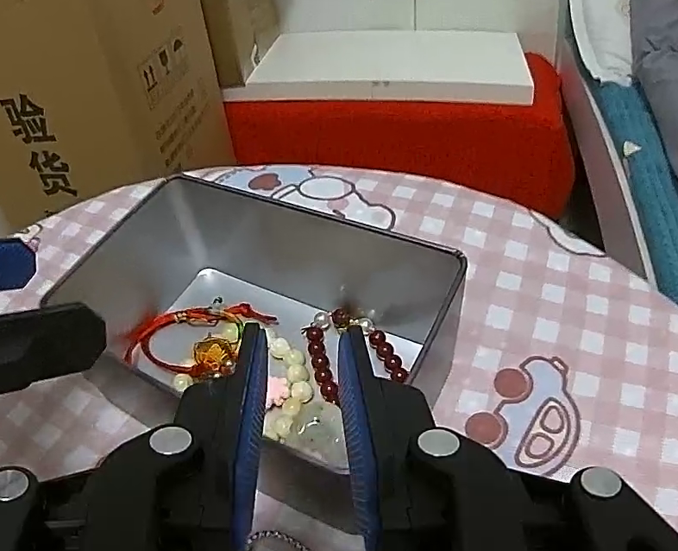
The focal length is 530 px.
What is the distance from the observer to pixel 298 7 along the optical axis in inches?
49.22

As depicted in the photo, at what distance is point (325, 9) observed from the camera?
1.244 meters

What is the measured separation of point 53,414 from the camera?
0.740ft

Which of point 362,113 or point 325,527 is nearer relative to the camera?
point 325,527

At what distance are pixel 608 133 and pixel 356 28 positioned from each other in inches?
28.38

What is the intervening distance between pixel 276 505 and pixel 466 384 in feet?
0.310

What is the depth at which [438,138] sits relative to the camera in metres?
1.070

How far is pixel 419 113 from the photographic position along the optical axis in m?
1.040

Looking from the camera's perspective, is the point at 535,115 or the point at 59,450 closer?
the point at 59,450

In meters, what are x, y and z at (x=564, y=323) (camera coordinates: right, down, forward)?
(0.109, 0.025, 0.242)

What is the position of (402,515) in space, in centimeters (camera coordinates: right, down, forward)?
(1.0, 3.6, 7.4)

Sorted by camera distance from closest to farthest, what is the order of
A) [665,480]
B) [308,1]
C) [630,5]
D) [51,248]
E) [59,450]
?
[665,480]
[59,450]
[51,248]
[630,5]
[308,1]

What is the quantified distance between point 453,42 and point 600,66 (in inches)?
14.97

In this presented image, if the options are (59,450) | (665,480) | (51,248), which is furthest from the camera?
(51,248)

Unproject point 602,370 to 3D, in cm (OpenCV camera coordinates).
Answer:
(12.1, 4.6, 22.2)

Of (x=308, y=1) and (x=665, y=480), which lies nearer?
(x=665, y=480)

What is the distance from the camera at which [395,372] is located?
0.227 meters

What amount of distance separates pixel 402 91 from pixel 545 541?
3.536ft

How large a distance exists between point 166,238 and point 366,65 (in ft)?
3.229

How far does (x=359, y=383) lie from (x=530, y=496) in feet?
0.132

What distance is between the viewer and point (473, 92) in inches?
40.50

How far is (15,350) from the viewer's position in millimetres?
102

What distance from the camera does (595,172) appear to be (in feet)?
3.002
